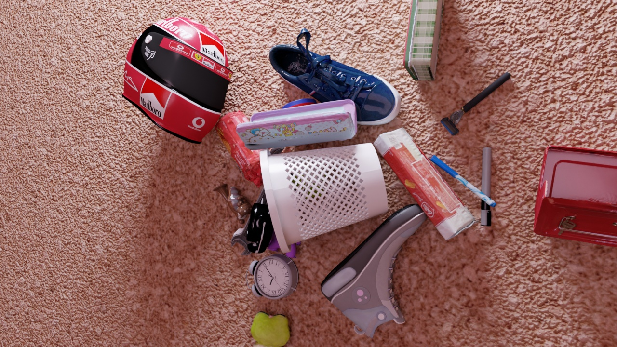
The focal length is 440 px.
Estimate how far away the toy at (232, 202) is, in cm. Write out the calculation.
Opposite edges: (220, 184), (248, 216)
Physical span across the view ≈ 9.4 cm
Apparent span = sqrt((248 - 220)^2 + (216 - 184)^2) = 43 px
Depth = focal length * physical span / apparent span = 440 * 9.4 / 43 = 96.2 cm
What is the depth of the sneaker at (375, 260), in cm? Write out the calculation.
Opposite edges: (332, 304), (426, 216)
Physical span across the view ≈ 24.0 cm
Apparent span = sqrt((426 - 332)^2 + (304 - 216)^2) = 129 px
Depth = focal length * physical span / apparent span = 440 * 24.0 / 129 = 81.9 cm
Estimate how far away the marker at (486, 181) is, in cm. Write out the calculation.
Opposite edges: (486, 146), (485, 225)
Physical span across the view ≈ 14.2 cm
Apparent span = sqrt((486 - 485)^2 + (225 - 146)^2) = 79 px
Depth = focal length * physical span / apparent span = 440 * 14.2 / 79 = 79.1 cm
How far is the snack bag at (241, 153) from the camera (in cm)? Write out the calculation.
Opposite edges: (224, 114), (262, 184)
Physical span across the view ≈ 17.3 cm
Apparent span = sqrt((262 - 224)^2 + (184 - 114)^2) = 80 px
Depth = focal length * physical span / apparent span = 440 * 17.3 / 80 = 95.2 cm
